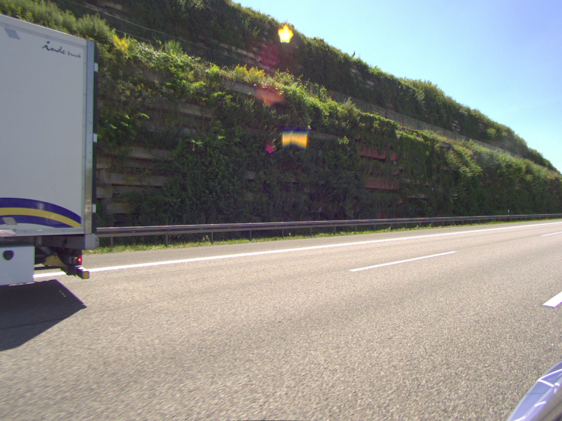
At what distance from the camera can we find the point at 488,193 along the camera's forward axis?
42.2m

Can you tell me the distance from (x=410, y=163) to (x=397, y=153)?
1.99 m

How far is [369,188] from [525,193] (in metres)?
40.1

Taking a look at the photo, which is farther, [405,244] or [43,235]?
[405,244]

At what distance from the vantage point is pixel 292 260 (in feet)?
30.7

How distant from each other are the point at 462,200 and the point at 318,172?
22620mm

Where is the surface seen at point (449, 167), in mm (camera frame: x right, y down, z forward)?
(18109, -4478, 38034)

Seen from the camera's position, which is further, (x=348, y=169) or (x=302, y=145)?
(x=348, y=169)

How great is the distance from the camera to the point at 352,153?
25.8 metres

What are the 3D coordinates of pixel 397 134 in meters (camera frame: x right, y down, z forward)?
(10.22, -6.46, 30.91)

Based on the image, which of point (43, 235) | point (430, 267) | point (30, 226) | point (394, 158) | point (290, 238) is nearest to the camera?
point (30, 226)

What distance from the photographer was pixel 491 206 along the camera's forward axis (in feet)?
138

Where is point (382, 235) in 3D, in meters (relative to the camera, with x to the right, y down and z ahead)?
(5.18, 1.23, 17.96)

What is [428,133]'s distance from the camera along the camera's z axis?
35041 millimetres

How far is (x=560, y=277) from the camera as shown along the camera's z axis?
24.8 ft

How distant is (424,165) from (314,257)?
27.2 metres

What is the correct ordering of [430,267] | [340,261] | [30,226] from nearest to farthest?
[30,226] → [430,267] → [340,261]

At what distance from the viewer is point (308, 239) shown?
15.5m

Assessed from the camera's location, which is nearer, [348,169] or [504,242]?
[504,242]

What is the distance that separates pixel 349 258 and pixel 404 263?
1465 mm

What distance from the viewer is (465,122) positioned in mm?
55835

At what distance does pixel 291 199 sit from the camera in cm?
2066

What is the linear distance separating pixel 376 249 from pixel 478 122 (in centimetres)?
5825
